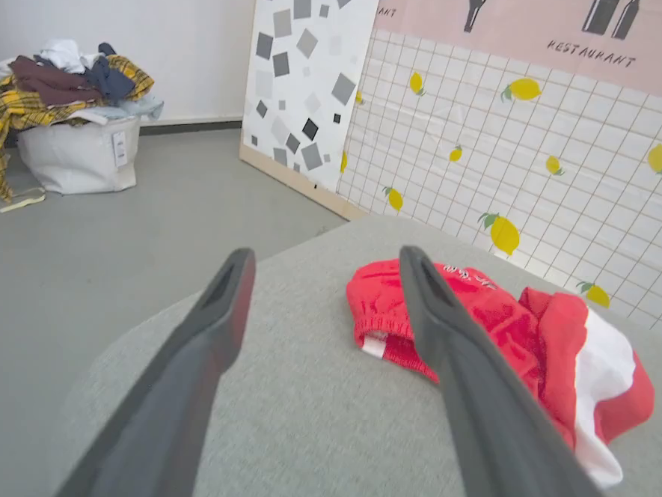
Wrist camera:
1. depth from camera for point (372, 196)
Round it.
1.14 m
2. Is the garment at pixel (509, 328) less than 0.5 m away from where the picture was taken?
yes
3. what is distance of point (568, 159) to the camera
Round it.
0.81 m
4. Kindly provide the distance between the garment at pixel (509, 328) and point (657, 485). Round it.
0.14 m
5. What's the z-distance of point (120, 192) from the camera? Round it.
1.11 m
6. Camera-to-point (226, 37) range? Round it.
1.55 m
